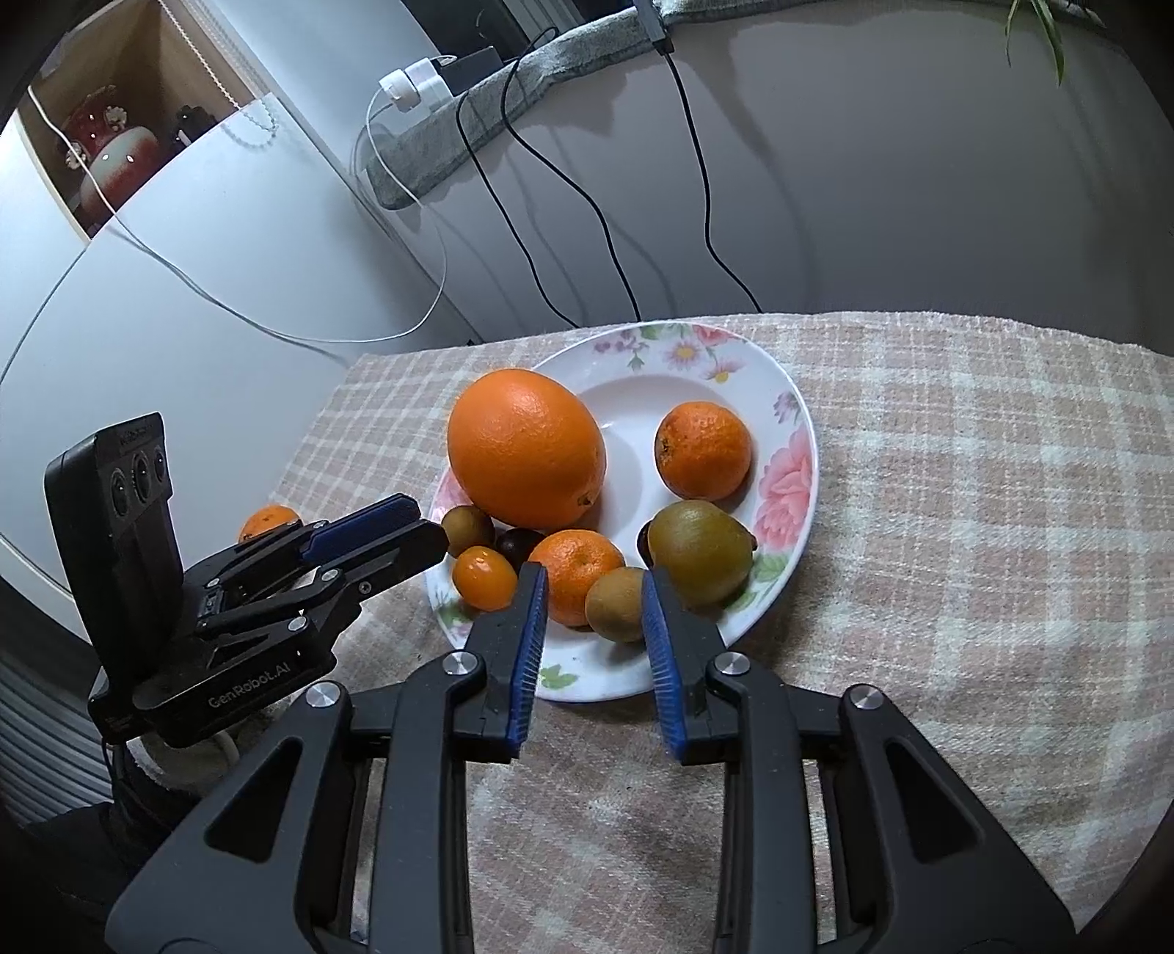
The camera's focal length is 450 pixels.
Quick one: is the orange near (527, 455) under 3 centimeters wide? Reply YES or NO. NO
Of the orange near (527, 455) and the floral white plate, which one is farther from the camera? floral white plate
